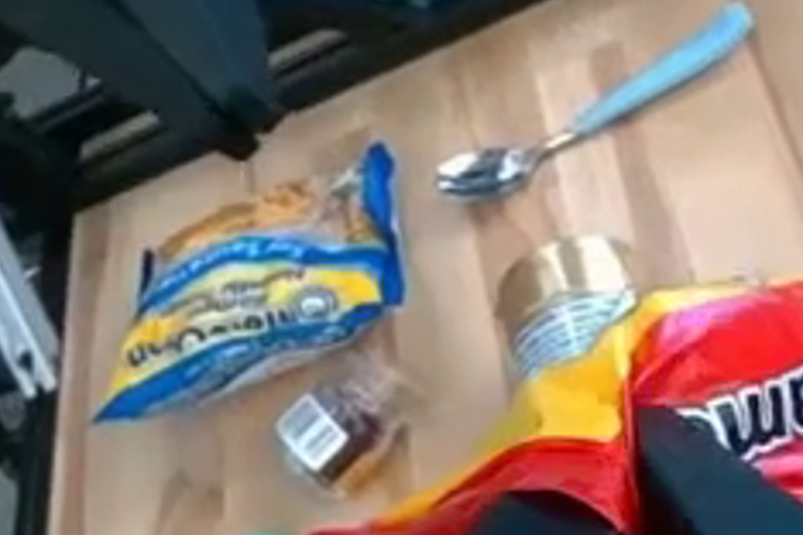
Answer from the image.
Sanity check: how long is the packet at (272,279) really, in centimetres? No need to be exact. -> My estimate is 13 cm.
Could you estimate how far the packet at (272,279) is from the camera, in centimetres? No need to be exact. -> Roughly 49 cm.
